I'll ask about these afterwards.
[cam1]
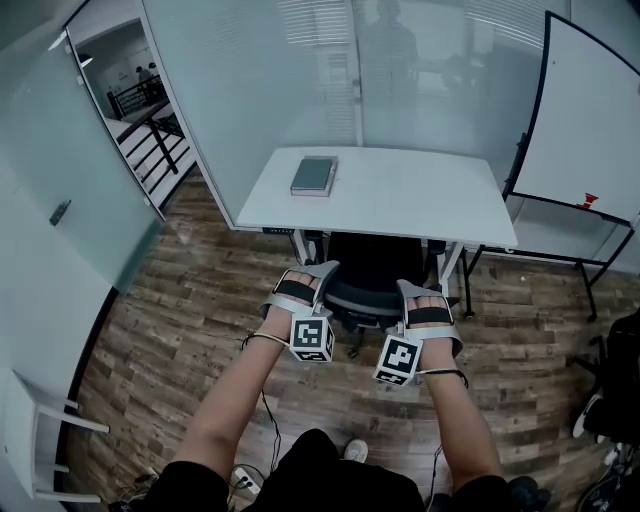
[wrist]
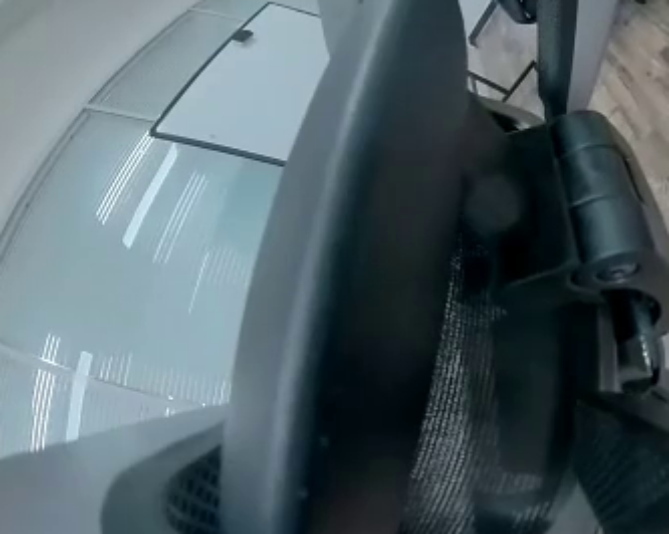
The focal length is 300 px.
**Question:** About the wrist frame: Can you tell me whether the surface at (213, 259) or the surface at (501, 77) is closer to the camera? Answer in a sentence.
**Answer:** Pretty sure it's the surface at (213, 259).

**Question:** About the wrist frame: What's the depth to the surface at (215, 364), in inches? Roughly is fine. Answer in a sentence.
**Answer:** I'd estimate 40 in.

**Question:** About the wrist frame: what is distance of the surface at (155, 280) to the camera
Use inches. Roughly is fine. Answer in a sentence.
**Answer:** I'd say 43 in.

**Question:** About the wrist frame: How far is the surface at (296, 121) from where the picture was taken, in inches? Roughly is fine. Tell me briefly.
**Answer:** 42 in from the camera.

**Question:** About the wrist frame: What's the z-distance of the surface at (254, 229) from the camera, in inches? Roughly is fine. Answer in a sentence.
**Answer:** Its depth is about 48 in.

